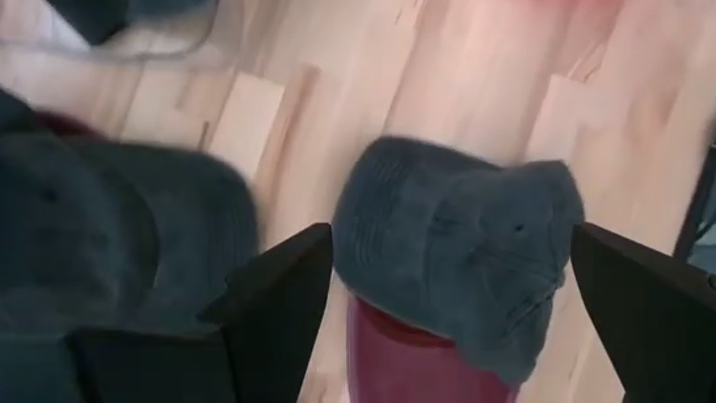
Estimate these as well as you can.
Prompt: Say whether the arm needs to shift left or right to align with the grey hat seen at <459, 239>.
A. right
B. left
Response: A

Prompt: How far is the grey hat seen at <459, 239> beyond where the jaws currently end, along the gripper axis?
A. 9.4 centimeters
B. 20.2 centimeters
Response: B

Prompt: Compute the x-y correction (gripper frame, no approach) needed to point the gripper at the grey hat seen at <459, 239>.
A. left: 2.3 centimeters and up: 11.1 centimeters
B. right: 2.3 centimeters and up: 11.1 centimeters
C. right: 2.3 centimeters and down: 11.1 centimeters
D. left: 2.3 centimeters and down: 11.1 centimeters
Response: C

